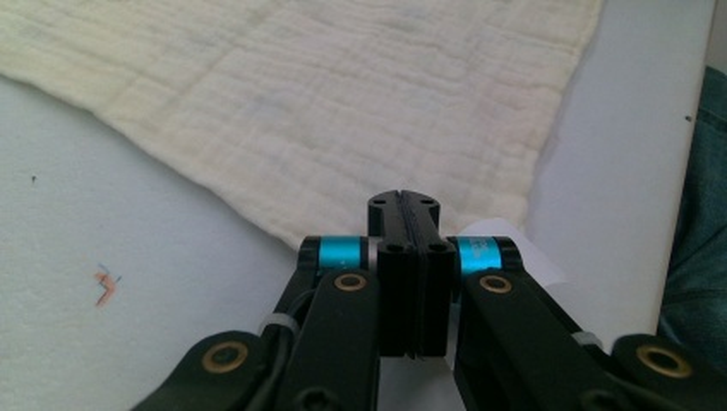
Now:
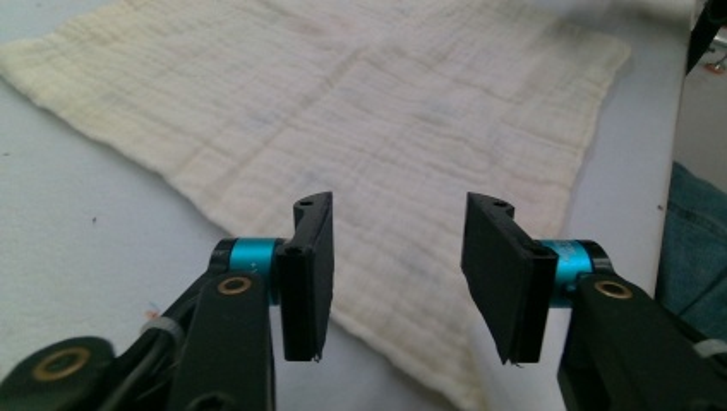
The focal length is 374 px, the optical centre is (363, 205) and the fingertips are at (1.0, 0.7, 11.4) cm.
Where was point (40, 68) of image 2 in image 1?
out of view
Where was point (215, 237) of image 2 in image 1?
[157, 174]
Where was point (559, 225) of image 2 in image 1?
[547, 131]
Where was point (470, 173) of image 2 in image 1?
[443, 83]
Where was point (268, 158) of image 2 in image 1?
[212, 84]
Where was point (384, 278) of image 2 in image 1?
[347, 203]
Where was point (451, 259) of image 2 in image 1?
[417, 175]
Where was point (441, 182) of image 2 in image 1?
[409, 94]
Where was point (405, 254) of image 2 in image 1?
[367, 173]
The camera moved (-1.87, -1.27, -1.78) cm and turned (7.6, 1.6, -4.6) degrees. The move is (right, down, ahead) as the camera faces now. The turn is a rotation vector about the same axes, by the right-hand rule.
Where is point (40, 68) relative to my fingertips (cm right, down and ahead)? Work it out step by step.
Same point in image 1: out of view, so can't triangulate
Depth: about 19.9 cm
Right of the camera: about -17.4 cm
Down from the camera: about -7.4 cm
Offset = (right, down, depth) - fingertips = (-17.4, -7.4, 19.9) - (1.0, 0.7, 11.4) = (-18.4, -8.1, 8.5) cm
Is that point where the fingertips would close? no
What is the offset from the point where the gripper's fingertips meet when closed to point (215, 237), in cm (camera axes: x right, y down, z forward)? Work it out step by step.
Same point in image 1: (157, 174)
Lens distortion: small
Without the rotation = (157, 174) rotated by (-7.6, -1.6, 4.6) degrees = (145, 207)
Parallax in x = 145 - 215 = -70 px
Pixels from centre = 145 - 363 = -218 px
Depth = (focal length * move right - pixels from centre * move ahead) / parallax = (374 * (-1.87) - (-218) * (-1.78)) / (-70) = (-699.38 - 388.04) / (-70) = -1087.42 / (-70) = 15.5 cm
Right of the camera = (x - centre x) * depth / focal length = (215 - 363) * 15.5 / 374 = -6.1 cm
Down from the camera = (y - centre y) * depth / focal length = (237 - 205) * 15.5 / 374 = 1.3 cm
Offset = (right, down, depth) - fingertips = (-6.1, 1.3, 15.5) - (1.0, 0.7, 11.4) = (-7.1, 0.6, 4.1) cm
Is that point where the fingertips would close? no
